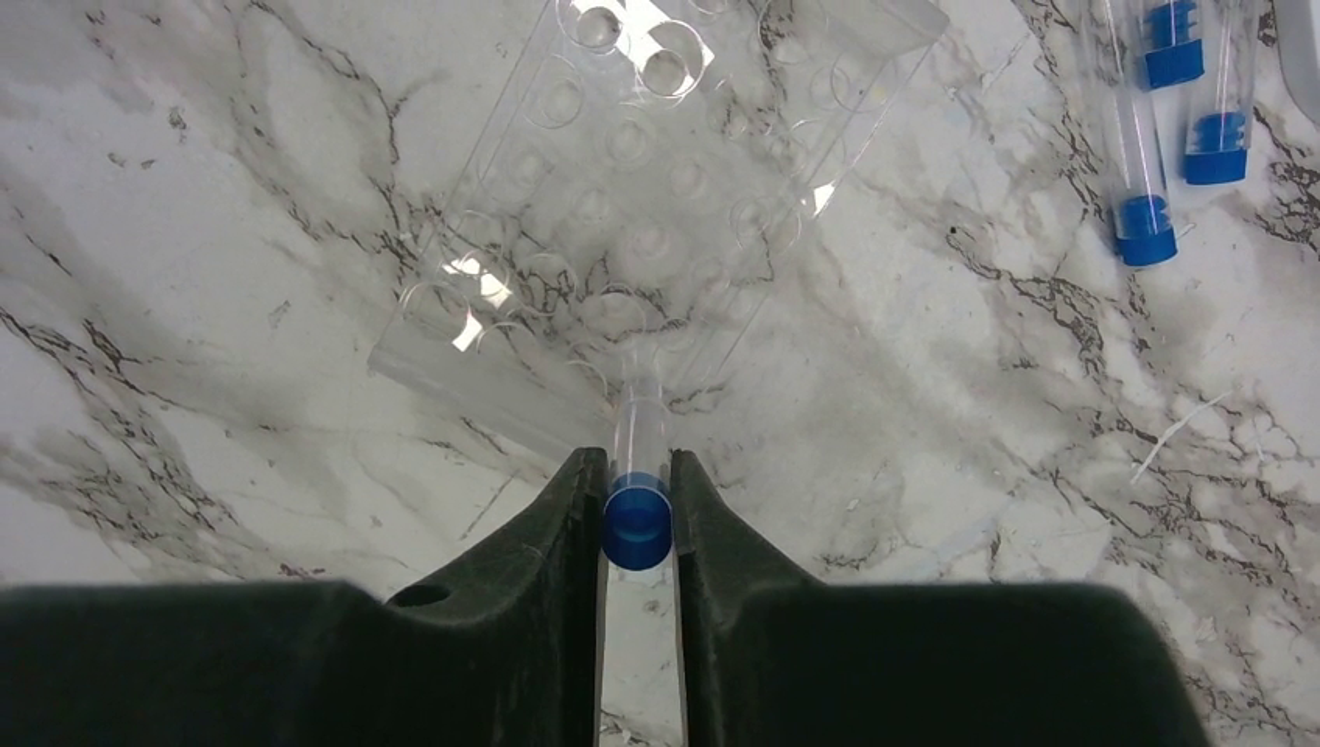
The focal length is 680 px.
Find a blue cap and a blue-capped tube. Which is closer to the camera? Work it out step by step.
Blue cap: pixel (638, 536), depth ≈ 12.4 cm
Blue-capped tube: pixel (1225, 89), depth ≈ 17.9 cm
Compare the depths: 12.4 < 17.9
Answer: blue cap
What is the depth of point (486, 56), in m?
0.172
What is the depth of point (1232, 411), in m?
0.211
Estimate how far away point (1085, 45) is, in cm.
17.5
